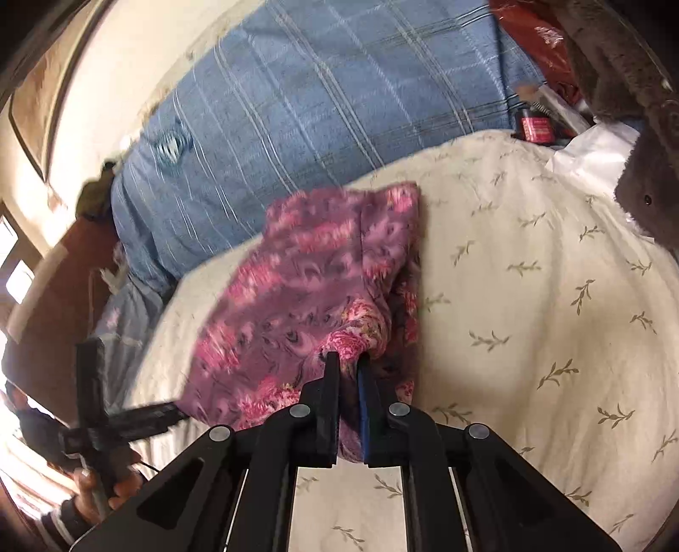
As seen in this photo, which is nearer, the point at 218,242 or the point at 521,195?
the point at 521,195

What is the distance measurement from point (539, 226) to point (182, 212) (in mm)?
647

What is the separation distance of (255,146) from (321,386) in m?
0.448

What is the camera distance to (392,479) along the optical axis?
0.129 m

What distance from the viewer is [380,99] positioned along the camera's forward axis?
0.314 m

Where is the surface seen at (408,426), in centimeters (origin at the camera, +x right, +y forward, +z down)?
(1.9, 6.8, 4.0)

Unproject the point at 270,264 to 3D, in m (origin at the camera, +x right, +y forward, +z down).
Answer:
(-0.072, 0.249, -0.025)

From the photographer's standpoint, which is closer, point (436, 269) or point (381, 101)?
point (436, 269)

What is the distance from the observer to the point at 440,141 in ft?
1.071

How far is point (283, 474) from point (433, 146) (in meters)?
0.411

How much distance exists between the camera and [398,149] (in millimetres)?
349

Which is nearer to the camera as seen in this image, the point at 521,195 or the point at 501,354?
the point at 501,354

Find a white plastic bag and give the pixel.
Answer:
(594,156)

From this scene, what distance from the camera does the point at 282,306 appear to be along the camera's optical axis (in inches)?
8.19

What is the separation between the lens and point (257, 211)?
467mm

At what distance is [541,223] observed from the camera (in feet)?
0.539

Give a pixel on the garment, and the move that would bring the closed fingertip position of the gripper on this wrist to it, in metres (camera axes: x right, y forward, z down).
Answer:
(306,289), offset (-0.031, 0.078, -0.037)

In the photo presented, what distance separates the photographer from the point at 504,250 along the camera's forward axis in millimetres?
173

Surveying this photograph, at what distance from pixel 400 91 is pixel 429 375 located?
385 millimetres
